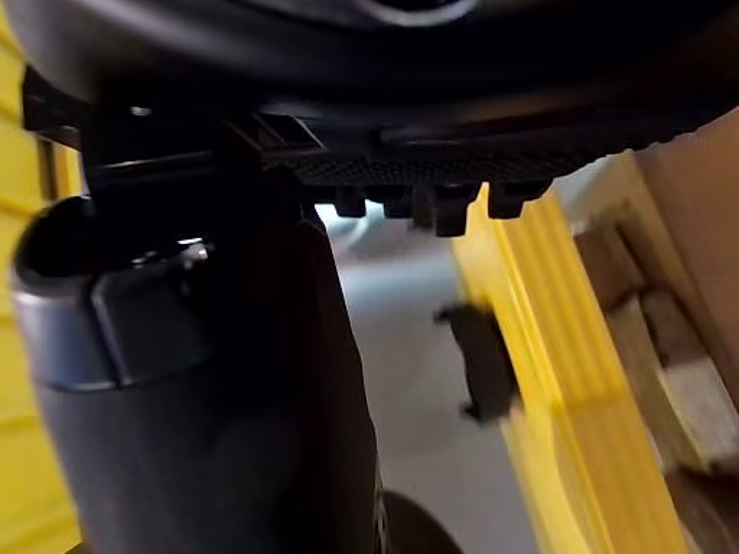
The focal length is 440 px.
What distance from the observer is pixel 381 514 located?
0.089 m

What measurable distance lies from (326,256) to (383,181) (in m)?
0.027

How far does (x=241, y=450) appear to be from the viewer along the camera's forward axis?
2.25 inches

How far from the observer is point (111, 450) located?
55 mm

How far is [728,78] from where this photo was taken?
0.059 m

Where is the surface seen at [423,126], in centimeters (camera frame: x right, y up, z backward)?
(0.8, 2.3, -6.5)

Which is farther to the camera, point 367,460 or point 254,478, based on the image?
point 367,460

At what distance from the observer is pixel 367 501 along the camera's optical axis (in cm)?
7.9

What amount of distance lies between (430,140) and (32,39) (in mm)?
56

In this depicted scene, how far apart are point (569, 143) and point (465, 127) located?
0.018 m

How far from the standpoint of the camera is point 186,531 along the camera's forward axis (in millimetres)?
58

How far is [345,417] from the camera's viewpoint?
73mm

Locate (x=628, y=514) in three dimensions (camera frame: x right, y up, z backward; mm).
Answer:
(118, -108, -200)

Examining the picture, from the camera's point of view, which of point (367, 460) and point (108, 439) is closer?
point (108, 439)

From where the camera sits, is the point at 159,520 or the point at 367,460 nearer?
the point at 159,520

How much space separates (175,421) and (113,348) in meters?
0.012

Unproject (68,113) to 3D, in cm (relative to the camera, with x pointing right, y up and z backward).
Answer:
(-4.3, 2.3, -6.2)

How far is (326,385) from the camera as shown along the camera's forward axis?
6.8 centimetres

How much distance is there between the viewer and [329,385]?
6.9 centimetres

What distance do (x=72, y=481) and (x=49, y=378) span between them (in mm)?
16

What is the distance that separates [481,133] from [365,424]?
2.15 inches
